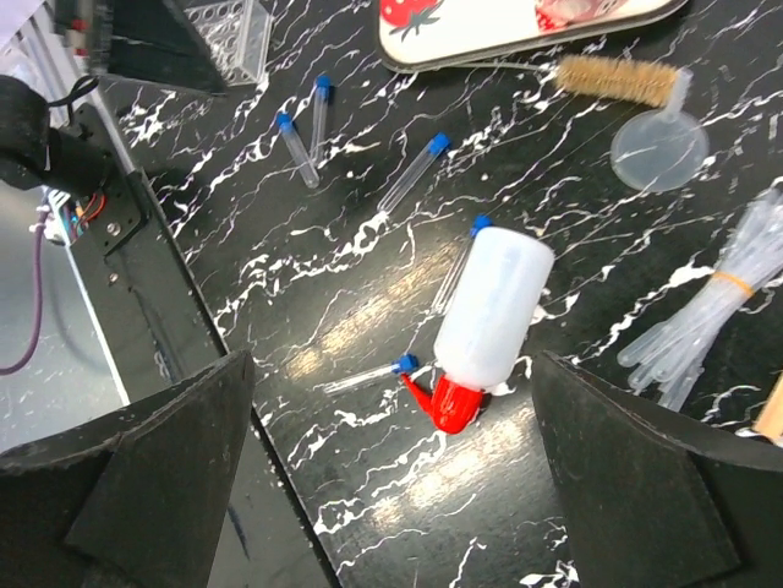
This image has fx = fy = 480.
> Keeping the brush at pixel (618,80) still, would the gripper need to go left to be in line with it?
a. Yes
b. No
b
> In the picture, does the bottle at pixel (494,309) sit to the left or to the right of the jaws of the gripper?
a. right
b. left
a
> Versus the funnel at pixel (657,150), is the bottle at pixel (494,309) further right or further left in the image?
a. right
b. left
b
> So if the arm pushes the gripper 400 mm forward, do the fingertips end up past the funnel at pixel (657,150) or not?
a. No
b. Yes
b
